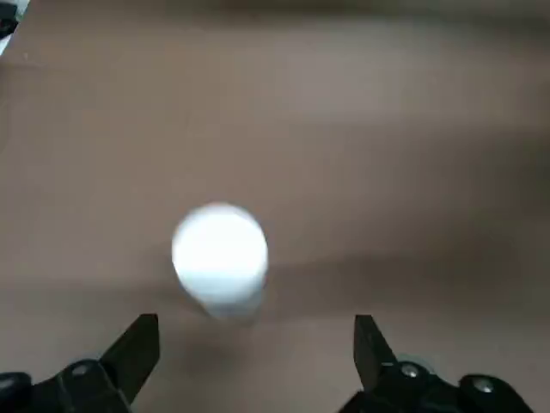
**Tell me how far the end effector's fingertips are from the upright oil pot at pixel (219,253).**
roughly 68 millimeters

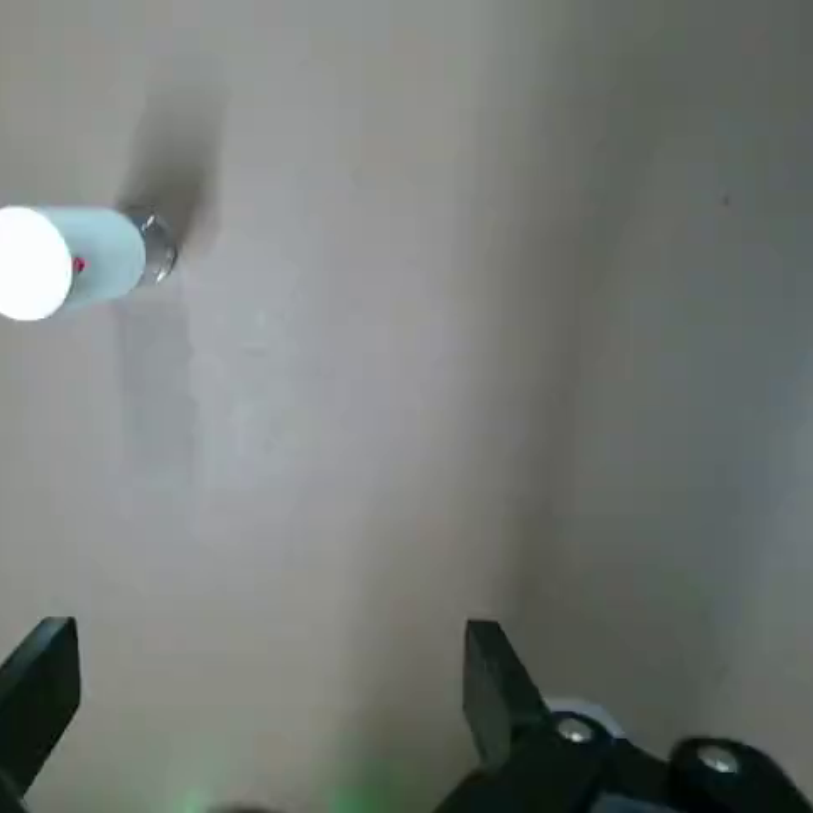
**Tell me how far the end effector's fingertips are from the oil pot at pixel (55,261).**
roughly 269 millimeters

